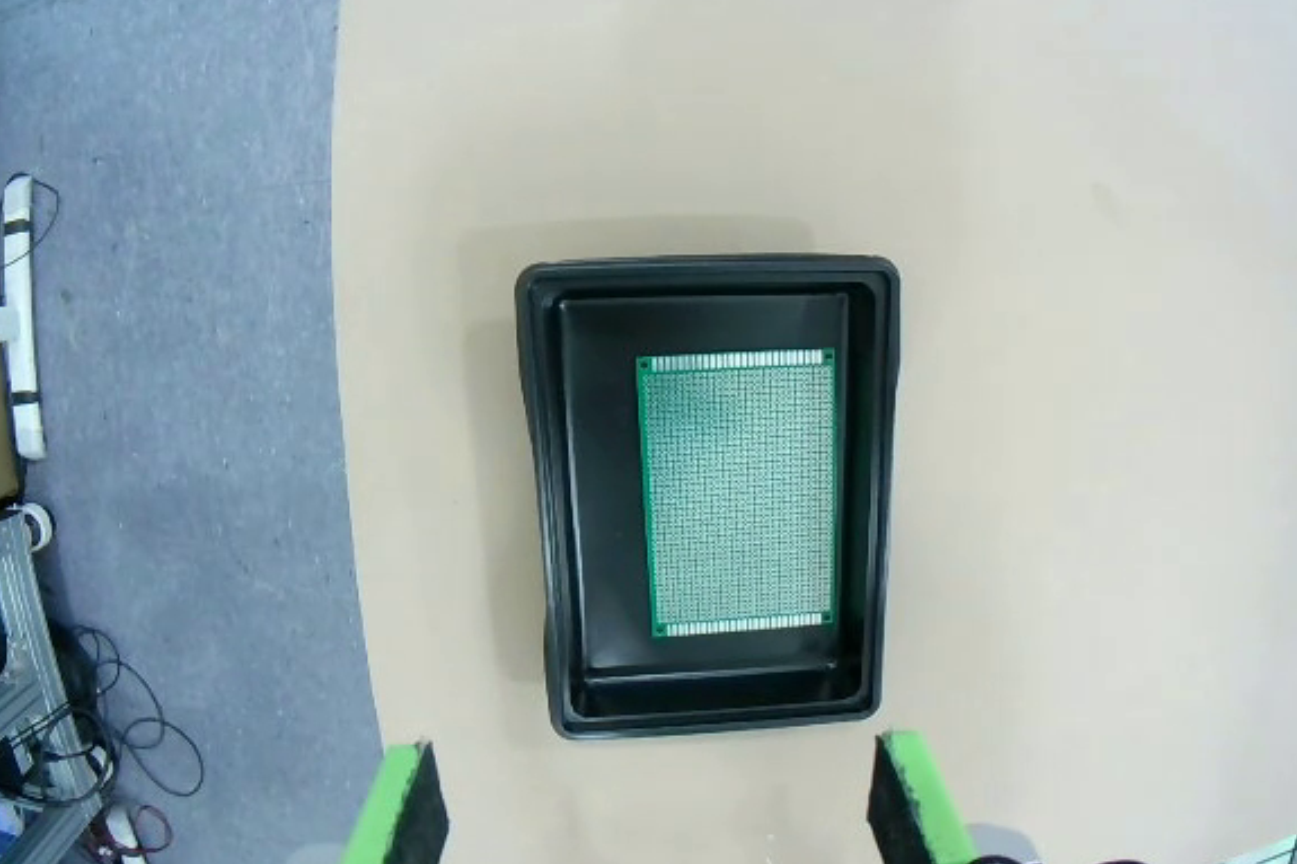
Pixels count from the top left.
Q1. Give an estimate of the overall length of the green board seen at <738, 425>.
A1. Around 4.7 inches.

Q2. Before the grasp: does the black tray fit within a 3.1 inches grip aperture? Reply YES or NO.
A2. NO.

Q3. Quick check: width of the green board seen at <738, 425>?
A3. Around 3.1 inches.

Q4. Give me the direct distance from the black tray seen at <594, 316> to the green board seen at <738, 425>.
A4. Around 2.8 inches.

